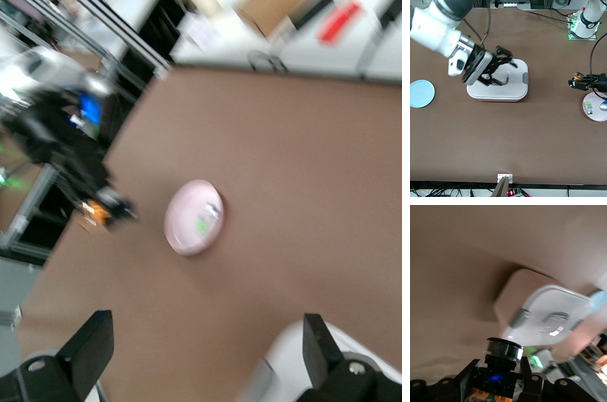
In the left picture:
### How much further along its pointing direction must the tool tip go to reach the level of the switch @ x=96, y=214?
Close to 0.286 metres.

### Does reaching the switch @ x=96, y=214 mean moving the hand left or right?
left

